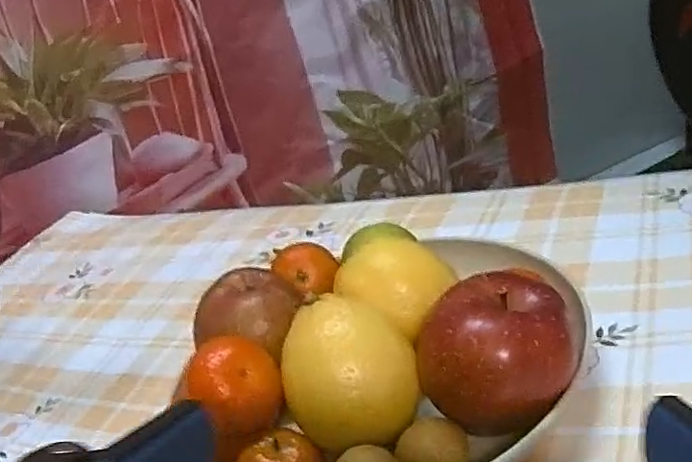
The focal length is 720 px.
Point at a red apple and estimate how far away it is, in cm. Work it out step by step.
Location: (497, 350)
Opposite edges: (439, 410), (557, 291)
Span in the image = √((557 - 439)² + (410 - 291)²) = 168 px
True span ≈ 6.4 cm
Distance from the camera = focal length × true span / span in the image = 720 × 6.4 / 168 = 27.4 cm
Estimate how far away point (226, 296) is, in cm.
32.2
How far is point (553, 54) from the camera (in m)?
1.46
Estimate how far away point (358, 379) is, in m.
0.26
